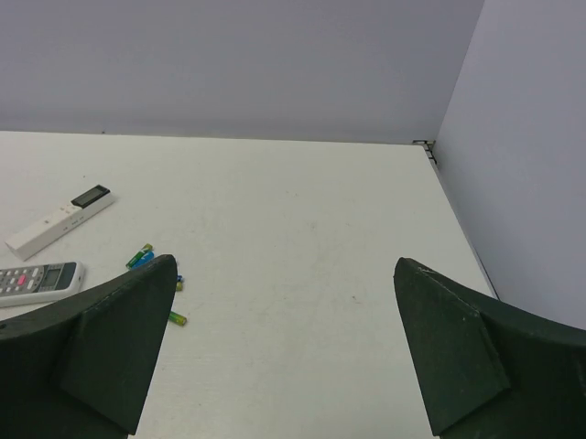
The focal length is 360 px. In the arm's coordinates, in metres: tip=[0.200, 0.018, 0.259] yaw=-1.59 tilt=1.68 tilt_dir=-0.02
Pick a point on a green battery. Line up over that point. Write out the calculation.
Green battery: pixel (147, 247)
Spot straight below the gripper: below the picture
Error right in the picture ≈ -0.193 m
Error up in the picture ≈ 0.242 m
Picture right, in the arm's axes = (cos(yaw), sin(yaw)) = (cos(-1.59), sin(-1.59)) = (-0.019, -1.000)
Picture up, in the arm's axes = (-sin(yaw), cos(yaw)) = (1.000, -0.019)
Move = error right * picture right + error up * picture up = -0.193 * (-0.019, -1.000) + 0.242 * (1.000, -0.019) = (0.246, 0.188) m
New position = tip + move = (0.200, 0.018) + (0.246, 0.188) = (0.446, 0.206) m
Length of the move = sqrt(0.246^2 + 0.188^2) = 0.310 m
Lined up to begin with (within 0.02 m)? 0.310 >= 0.02, so no
